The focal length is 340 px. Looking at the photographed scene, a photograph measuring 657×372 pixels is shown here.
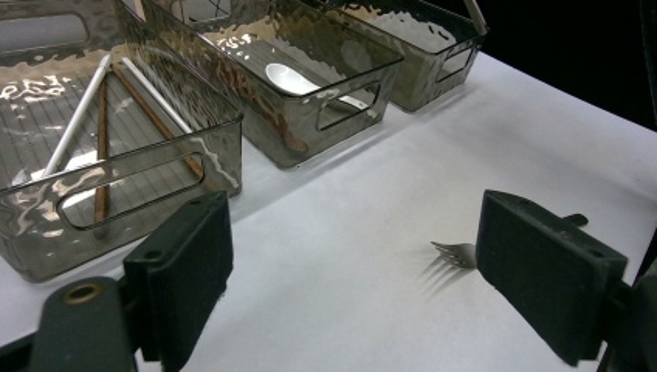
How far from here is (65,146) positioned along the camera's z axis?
280 millimetres

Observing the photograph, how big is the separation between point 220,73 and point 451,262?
260mm

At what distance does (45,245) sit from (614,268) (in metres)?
0.250

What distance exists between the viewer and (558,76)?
630 millimetres

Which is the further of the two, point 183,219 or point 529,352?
point 529,352

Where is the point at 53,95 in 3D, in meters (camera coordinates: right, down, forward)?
(-0.274, -0.091, 0.332)

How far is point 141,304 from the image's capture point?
65 mm

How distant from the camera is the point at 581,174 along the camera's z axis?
1.239 feet

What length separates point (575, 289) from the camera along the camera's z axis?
6.5 centimetres

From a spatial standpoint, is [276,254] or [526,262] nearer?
[526,262]

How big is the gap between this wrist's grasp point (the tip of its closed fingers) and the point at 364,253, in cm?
15.4

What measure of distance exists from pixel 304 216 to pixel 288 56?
0.913ft

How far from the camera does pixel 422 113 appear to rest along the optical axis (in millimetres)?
413

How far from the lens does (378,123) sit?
0.384 meters

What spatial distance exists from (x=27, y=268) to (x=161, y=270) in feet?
0.640

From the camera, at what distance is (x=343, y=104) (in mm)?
384

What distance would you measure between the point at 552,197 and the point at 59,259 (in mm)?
416

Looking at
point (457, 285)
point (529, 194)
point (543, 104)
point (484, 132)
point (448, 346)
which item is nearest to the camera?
point (448, 346)

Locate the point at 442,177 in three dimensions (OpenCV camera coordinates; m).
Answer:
(0.114, -0.009, 0.336)

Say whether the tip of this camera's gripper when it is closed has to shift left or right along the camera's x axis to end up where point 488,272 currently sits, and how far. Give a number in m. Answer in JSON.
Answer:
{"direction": "right", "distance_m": 0.033}

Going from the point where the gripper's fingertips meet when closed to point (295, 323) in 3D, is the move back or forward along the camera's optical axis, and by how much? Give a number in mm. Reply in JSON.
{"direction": "forward", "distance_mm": 101}

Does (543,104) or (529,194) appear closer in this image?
(529,194)

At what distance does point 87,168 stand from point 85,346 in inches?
6.34

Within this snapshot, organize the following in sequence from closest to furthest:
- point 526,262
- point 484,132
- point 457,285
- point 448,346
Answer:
point 526,262, point 448,346, point 457,285, point 484,132

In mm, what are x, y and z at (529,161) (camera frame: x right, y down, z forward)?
(227, -28, 377)

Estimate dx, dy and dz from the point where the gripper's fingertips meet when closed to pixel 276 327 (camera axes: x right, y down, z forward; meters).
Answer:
(-0.042, 0.081, 0.097)

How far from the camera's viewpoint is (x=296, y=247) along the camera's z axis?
0.254m
